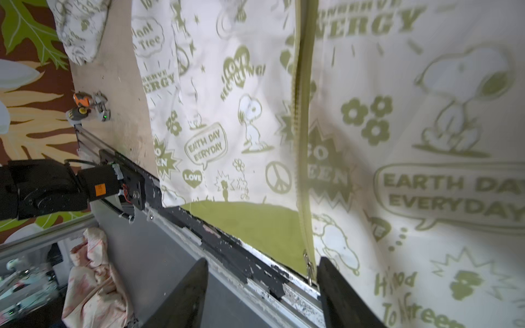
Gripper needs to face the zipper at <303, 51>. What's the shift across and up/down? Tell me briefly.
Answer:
3.0 centimeters to the right and 9.6 centimeters up, then it's aligned.
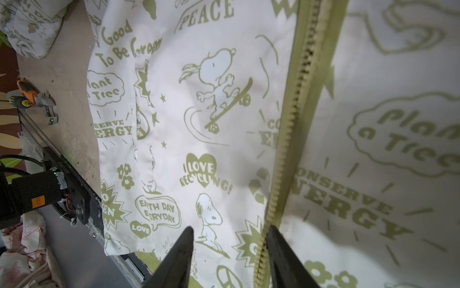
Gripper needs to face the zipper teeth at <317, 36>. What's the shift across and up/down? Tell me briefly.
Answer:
4.4 centimeters to the right and 9.7 centimeters up, then it's aligned.
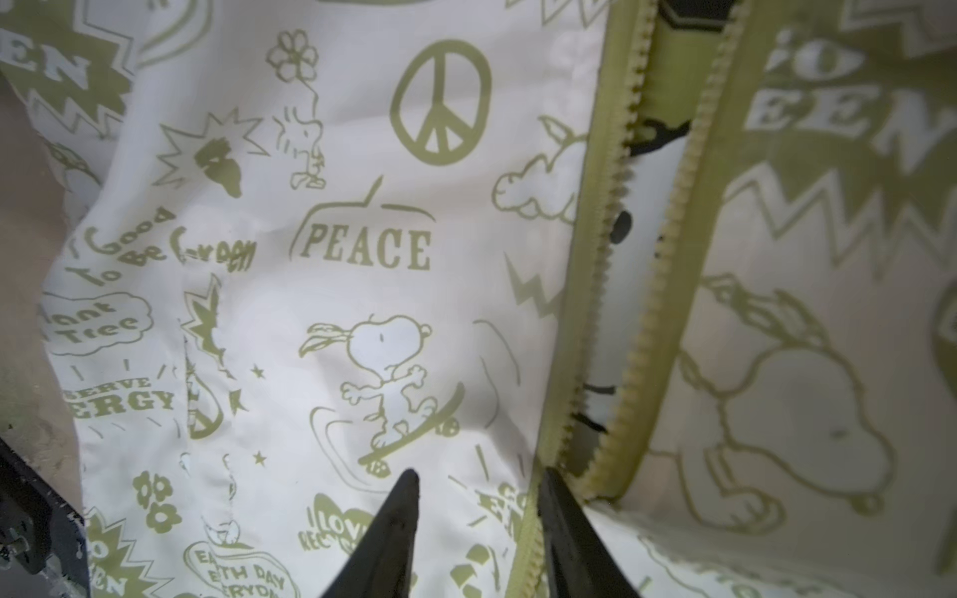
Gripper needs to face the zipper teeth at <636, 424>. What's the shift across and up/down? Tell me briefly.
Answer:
4.2 centimeters to the right and 1.9 centimeters up, then it's aligned.
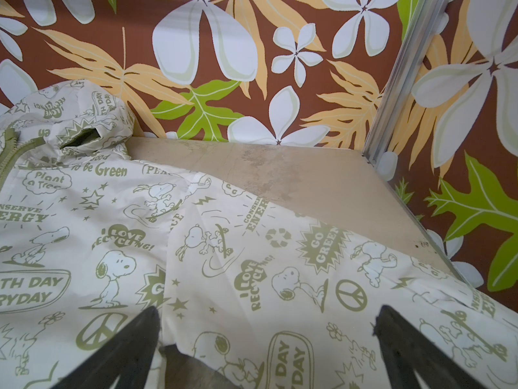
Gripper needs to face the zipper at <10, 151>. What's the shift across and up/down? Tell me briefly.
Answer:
33.4 centimeters to the left and 0.8 centimeters up, then it's aligned.
